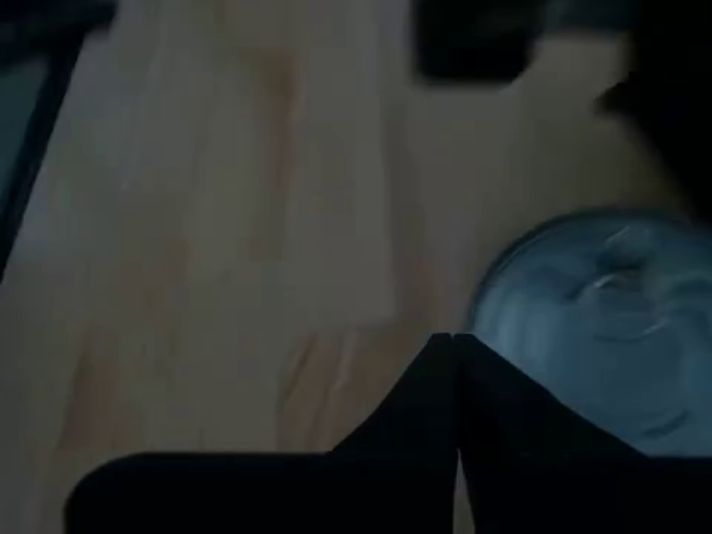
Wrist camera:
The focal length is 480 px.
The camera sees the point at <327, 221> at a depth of 0.207 m.
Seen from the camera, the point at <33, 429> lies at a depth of 0.205 m.
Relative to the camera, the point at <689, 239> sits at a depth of 0.124 m.
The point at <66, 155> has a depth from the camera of 0.282 m.
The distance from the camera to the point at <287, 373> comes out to 0.181 m.
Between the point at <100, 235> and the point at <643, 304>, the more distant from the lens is the point at <100, 235>.
